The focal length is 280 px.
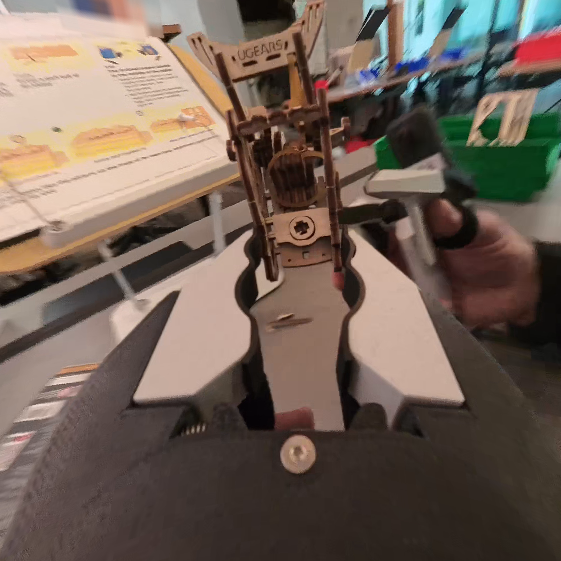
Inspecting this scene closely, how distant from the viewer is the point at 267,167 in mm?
131

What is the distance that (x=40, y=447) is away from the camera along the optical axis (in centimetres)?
26.8

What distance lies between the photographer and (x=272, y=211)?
0.153m

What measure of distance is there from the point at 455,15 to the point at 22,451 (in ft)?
13.401

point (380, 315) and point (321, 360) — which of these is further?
point (321, 360)

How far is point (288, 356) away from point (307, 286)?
115 millimetres

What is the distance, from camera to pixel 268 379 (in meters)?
0.294

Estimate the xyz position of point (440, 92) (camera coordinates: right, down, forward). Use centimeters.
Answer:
(214.3, -251.3, 338.9)

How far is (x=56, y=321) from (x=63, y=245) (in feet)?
0.862

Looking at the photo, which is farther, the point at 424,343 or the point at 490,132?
the point at 490,132

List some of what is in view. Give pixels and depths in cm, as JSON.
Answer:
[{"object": "green bin", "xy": [501, 160], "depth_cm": 40.9}, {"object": "open instruction booklet", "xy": [85, 128], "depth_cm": 30.8}, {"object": "wooden model", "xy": [291, 156], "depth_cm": 12.4}]

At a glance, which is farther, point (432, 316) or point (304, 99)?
point (304, 99)

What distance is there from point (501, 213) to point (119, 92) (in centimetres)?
57.3

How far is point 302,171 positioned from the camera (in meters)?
0.129

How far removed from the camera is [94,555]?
0.044m

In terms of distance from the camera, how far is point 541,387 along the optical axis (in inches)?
8.73

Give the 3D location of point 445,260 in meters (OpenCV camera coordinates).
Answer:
(0.133, -0.017, 0.213)

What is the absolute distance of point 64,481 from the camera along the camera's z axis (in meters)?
0.055
